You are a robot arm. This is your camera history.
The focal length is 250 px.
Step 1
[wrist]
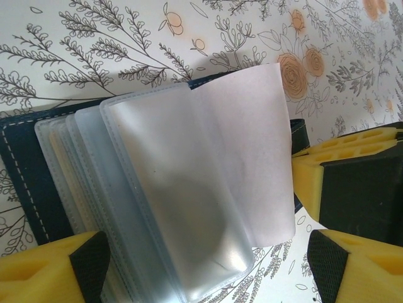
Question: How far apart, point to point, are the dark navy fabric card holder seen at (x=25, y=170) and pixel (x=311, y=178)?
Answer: 13.4 cm.

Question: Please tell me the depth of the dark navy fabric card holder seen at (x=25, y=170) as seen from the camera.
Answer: 9.5 cm.

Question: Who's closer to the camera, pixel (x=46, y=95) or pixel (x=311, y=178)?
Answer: Pixel (x=46, y=95).

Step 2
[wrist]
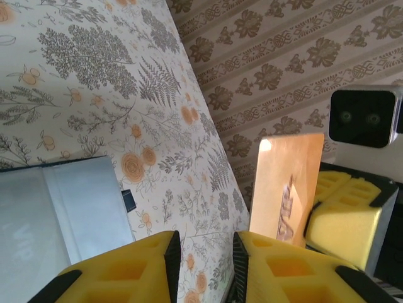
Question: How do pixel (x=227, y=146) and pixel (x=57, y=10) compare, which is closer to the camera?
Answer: Pixel (x=57, y=10).

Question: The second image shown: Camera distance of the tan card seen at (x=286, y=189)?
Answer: 10.5 cm.

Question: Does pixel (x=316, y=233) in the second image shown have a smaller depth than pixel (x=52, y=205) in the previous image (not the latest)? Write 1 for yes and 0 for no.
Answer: 0

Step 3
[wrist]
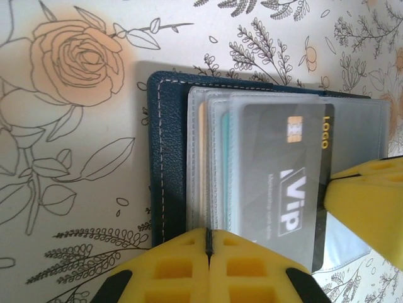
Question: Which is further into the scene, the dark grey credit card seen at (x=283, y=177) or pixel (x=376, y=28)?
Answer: Pixel (x=376, y=28).

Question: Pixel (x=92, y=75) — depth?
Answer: 7.7 cm.

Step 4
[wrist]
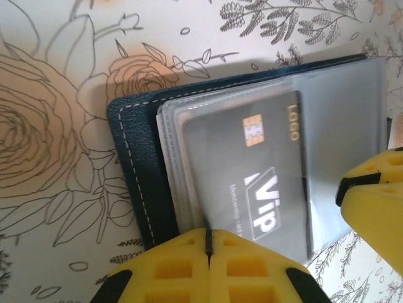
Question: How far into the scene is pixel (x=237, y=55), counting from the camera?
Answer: 10.4 cm.

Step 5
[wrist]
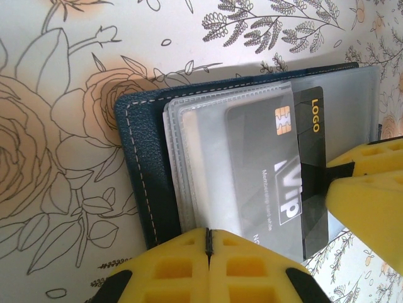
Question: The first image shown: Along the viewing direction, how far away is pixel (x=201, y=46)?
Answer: 15.1 cm.

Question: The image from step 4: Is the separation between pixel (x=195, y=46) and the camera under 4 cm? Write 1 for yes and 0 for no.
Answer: 0

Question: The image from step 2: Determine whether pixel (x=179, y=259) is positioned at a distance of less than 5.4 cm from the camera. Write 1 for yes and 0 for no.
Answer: 0

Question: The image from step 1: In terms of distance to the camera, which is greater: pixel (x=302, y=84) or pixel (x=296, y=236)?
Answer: Pixel (x=302, y=84).

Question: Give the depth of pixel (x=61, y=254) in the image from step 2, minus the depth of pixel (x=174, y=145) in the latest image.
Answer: 11.0 cm.

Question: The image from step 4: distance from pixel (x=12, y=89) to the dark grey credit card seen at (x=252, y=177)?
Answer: 8.2 cm.

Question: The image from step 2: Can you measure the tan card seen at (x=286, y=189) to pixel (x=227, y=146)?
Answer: 59.3 cm.

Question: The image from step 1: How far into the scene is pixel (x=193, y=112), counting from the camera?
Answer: 11.0 cm.

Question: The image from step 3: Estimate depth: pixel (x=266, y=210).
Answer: 10.3 cm.

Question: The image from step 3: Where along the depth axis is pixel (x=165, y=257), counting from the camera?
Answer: 7.0 cm.

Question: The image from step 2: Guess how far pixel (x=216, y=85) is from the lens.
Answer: 67.1 cm.

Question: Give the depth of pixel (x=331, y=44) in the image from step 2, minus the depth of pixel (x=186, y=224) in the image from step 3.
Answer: 46.0 cm.

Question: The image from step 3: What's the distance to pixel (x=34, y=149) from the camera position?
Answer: 6.9 cm.

